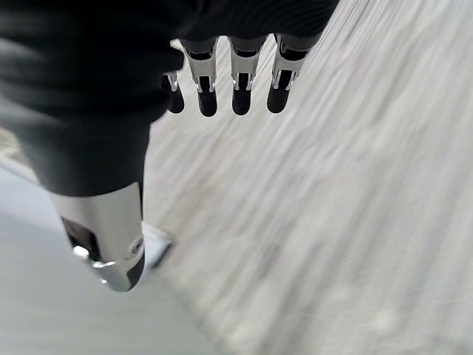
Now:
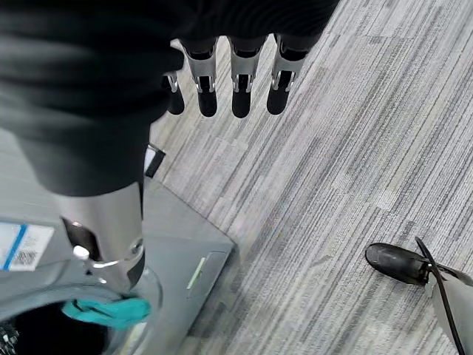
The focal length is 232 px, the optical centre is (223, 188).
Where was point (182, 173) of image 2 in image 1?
[191, 262]
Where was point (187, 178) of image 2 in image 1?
[195, 268]
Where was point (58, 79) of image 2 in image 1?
on the gripper
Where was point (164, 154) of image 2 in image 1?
[175, 242]
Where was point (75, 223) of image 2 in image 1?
on the gripper
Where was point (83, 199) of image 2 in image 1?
on the gripper
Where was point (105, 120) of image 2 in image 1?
on the gripper
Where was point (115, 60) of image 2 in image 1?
on the gripper
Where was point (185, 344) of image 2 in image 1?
out of view
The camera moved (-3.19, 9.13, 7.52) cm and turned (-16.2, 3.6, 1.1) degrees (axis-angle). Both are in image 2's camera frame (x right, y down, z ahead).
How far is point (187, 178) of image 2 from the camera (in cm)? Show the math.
In image 1: (195, 268)
Lens distortion: small
With the camera's turn undone = (195, 268) rotated by (16.2, -3.6, -1.1) degrees = (183, 200)
Shift in y = 200 − 178 = 22 px
Pixels from centre = 200 − 188 = 12 px
Depth = (focal length × move down − pixels from centre × move ahead) ÷ shift = (232 × 9.13 − 12 × 7.52) ÷ 22 = (2118.16 − 90.24) ÷ 22 = 2027.92 ÷ 22 = 92.2 cm
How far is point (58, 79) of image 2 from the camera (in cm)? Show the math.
In image 1: it moves with the camera, so can't triangulate
Estimated depth ≈ 5.3 cm
